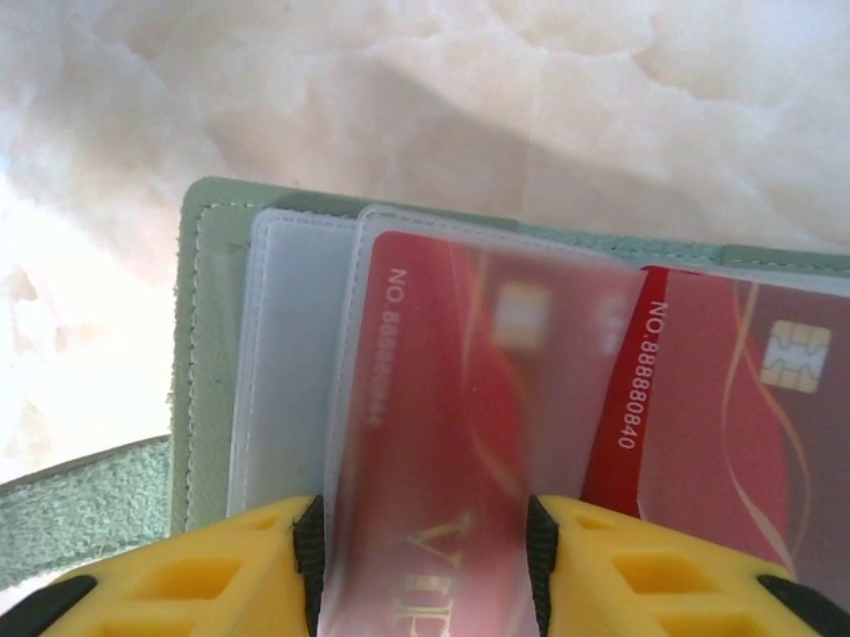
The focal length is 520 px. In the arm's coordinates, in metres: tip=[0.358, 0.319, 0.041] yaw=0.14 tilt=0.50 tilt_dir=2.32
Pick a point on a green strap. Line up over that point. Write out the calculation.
Green strap: pixel (86, 510)
Where the gripper would land: (428, 521)
Error right in the image ~ -0.111 m
Error up in the image ~ -0.021 m (measured in the arm's xy plane; from this camera angle, the point appears above the landing spot)
Image right, in the arm's axes = (cos(yaw), sin(yaw)) = (cos(0.14), sin(0.14)) = (0.990, 0.140)
Image up, in the arm's axes = (-sin(yaw), cos(yaw)) = (-0.140, 0.990)
Move = error right * image right + error up * image up = -0.111 * (0.990, 0.140) + (-0.021) * (-0.140, 0.990) = (-0.107, -0.036) m
Goal = tip + move = (0.358, 0.319) + (-0.107, -0.036) = (0.251, 0.283) m
Length of the move = sqrt((-0.107)**2 + (-0.036)**2) = 0.113 m
Lined up before the move (within 0.02 m)? 0.113 >= 0.02, so no
